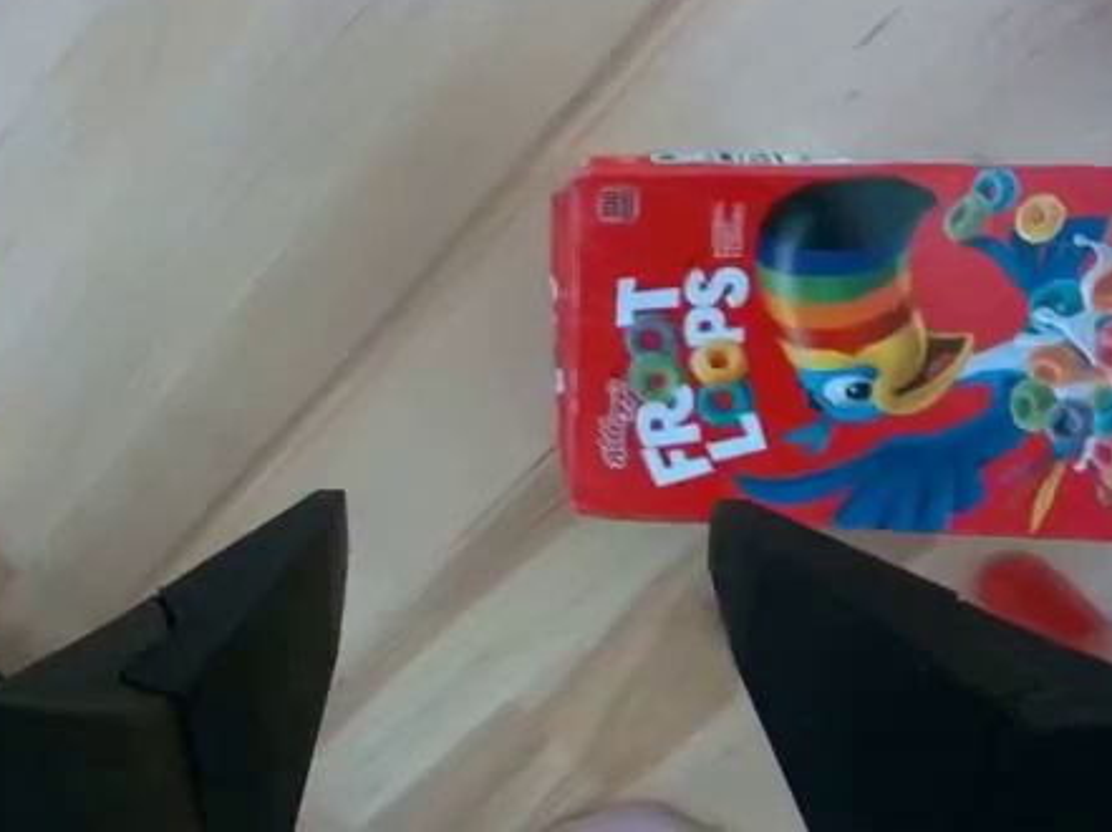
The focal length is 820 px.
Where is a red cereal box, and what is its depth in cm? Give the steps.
Location: (883, 344)
Endpoints: (889, 529), (900, 163)
Size in the image = √((900 - 889)² + (529 - 163)²) = 366 px
True size ≈ 7.2 cm
Distance from the camera = focal length · true size / size in the image = 820 · 7.2 / 366 = 16.1 cm
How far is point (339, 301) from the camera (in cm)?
21.3
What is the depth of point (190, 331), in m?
0.22
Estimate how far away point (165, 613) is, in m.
0.07
